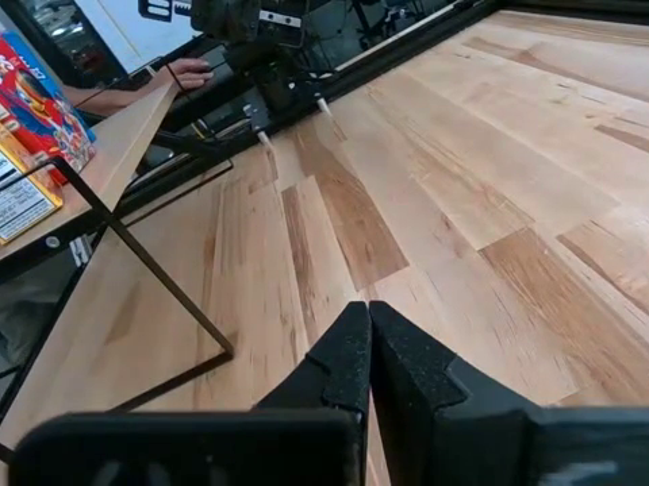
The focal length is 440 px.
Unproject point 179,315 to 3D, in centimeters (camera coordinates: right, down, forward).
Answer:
(-13.8, 6.9, 41.9)

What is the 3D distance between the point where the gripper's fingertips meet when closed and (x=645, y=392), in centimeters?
15.8

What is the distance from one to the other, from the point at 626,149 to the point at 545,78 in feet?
0.553

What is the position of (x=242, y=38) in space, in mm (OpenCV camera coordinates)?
(-92, -231, 494)

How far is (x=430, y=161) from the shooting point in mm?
422

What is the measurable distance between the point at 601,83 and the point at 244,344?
387mm

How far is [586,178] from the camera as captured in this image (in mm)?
306

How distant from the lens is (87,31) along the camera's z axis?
9.275 ft

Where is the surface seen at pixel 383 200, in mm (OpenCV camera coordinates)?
(55, -40, 409)

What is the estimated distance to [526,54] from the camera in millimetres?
506

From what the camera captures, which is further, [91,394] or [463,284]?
[91,394]

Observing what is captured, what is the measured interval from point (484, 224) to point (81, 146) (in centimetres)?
34.7

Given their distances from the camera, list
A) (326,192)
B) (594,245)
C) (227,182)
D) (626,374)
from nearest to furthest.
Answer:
(626,374)
(594,245)
(326,192)
(227,182)

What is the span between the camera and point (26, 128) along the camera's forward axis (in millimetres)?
332

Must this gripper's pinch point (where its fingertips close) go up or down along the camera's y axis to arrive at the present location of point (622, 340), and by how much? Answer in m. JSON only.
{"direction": "down", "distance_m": 0.029}

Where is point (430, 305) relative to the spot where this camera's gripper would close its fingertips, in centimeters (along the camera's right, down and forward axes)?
(5.7, 2.2, 17.4)

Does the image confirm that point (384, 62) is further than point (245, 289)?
Yes

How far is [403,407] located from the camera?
0.072 m

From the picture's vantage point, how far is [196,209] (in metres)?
0.614

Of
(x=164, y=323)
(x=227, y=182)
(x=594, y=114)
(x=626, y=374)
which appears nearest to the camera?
(x=626, y=374)

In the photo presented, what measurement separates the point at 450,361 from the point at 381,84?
642 mm

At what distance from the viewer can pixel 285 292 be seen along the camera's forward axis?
14.49 inches

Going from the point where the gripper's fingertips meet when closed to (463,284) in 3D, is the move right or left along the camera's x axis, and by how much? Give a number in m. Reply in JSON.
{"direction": "right", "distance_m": 0.078}

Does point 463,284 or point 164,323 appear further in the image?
point 164,323

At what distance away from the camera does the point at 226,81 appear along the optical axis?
59.6 centimetres

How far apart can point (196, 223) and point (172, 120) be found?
148mm

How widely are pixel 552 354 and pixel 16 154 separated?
34.4 cm
